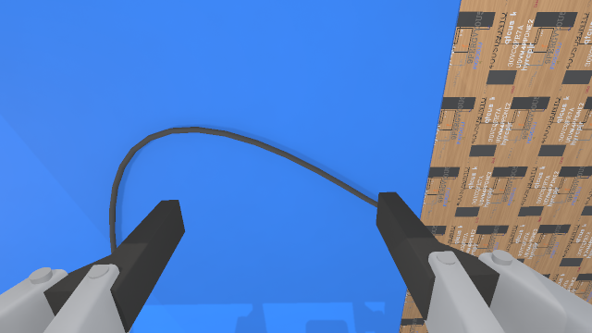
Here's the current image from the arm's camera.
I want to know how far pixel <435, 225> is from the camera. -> Approximately 116.5 centimeters.
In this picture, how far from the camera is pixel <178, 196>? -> The camera is 25.0 centimeters from pixel <178, 196>.
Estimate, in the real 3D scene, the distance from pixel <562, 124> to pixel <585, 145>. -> 13.7 centimeters
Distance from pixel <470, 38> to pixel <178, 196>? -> It's about 101.4 centimeters.
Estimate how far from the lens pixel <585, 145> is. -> Roughly 104.9 centimeters.
